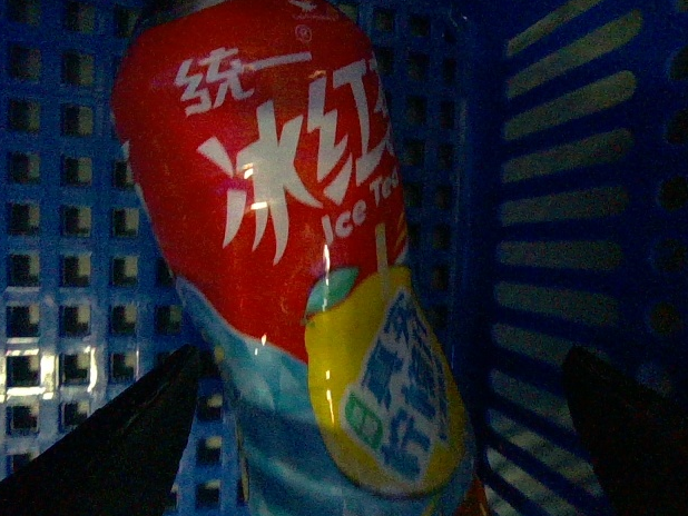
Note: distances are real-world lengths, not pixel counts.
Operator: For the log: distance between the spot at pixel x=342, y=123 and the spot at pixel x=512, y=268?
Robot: 90 mm.
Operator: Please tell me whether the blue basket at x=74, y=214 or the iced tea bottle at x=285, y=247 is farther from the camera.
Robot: The blue basket.
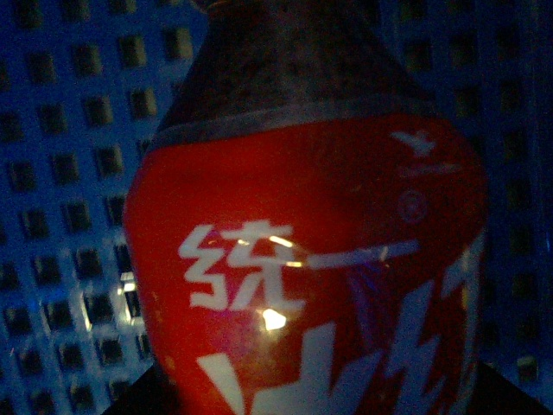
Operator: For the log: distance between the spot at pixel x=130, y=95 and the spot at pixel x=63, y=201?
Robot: 41 mm.
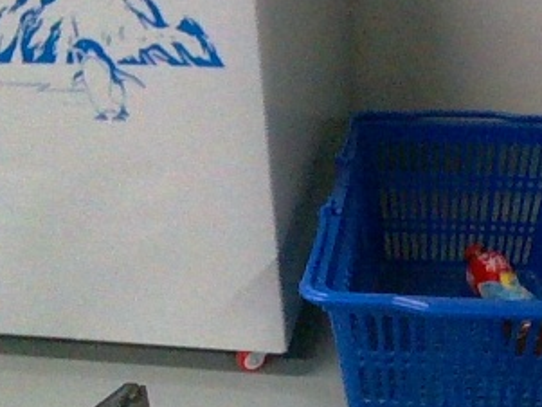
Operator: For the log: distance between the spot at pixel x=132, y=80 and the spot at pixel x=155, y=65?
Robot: 30 mm.
